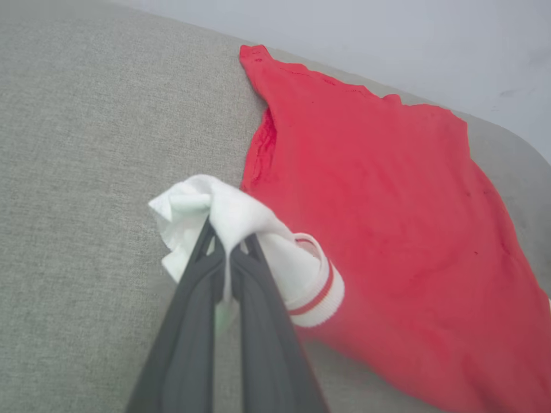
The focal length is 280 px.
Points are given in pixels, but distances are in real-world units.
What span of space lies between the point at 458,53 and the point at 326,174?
0.60 meters

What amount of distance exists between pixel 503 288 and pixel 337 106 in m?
0.24

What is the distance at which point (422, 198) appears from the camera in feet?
1.02

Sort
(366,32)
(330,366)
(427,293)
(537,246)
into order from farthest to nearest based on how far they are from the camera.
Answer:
1. (366,32)
2. (537,246)
3. (427,293)
4. (330,366)

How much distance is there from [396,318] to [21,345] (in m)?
0.24

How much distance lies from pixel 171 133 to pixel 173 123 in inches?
0.51

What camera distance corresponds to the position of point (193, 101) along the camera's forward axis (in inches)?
10.53

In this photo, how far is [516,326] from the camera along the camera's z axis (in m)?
0.26

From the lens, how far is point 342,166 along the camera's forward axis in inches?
11.26

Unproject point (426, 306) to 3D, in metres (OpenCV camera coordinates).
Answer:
(0.120, 0.080, 0.243)

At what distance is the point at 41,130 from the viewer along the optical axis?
18.8cm

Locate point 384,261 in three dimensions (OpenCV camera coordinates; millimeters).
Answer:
(90, 46, 251)

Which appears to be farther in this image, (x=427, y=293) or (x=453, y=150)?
(x=453, y=150)

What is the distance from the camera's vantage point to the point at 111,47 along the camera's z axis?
10.72 inches

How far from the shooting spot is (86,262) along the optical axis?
162 mm

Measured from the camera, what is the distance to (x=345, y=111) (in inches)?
13.38

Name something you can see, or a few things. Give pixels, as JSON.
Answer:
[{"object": "sleeve cloth", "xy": [240, 217]}]

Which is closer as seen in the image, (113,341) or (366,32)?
(113,341)
